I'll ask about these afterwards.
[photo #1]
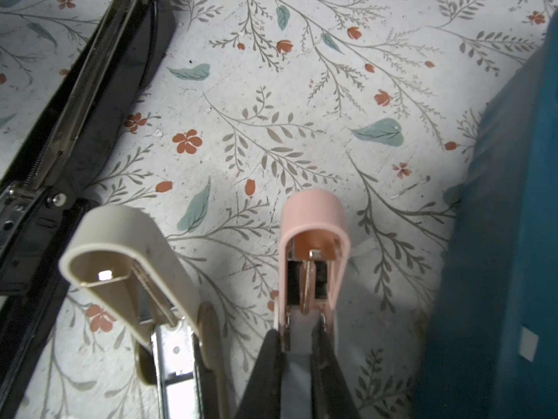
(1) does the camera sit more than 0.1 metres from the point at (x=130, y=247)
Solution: No.
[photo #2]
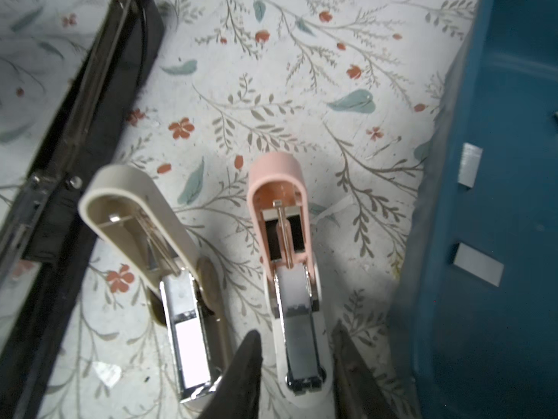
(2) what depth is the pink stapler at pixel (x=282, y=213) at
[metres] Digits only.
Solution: 0.110
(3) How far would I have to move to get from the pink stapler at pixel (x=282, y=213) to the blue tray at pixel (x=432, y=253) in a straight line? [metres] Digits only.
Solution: 0.058
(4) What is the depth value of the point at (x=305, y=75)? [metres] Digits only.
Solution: 0.185
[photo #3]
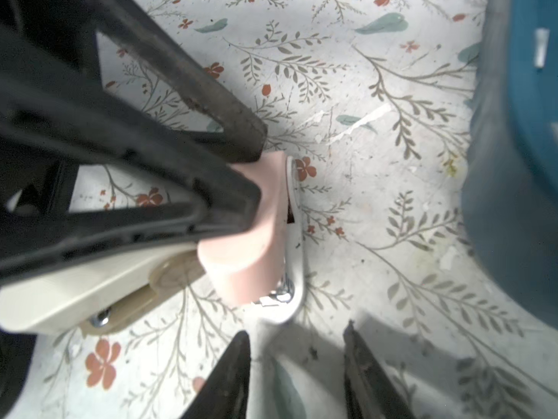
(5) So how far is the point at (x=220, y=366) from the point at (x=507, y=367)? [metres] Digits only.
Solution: 0.097
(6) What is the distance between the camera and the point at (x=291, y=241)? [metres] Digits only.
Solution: 0.111
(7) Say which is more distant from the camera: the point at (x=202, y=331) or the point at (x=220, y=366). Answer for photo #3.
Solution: point at (x=202, y=331)
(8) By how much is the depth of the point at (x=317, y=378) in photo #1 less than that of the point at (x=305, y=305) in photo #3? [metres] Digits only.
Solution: 0.037
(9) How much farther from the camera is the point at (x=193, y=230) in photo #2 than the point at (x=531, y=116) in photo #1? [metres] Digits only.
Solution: 0.073
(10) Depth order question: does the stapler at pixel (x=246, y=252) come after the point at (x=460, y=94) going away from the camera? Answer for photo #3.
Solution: No.
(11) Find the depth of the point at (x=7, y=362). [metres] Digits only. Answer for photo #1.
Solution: 0.124
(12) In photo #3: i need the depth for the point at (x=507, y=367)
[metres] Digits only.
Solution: 0.086
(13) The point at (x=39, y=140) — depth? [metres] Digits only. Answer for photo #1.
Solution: 0.133
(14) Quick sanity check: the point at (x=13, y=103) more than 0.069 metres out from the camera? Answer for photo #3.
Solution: No.
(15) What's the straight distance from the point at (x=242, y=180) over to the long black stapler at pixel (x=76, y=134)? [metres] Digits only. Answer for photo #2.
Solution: 0.097
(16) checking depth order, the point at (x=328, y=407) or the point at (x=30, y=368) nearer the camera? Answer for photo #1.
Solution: point at (x=328, y=407)
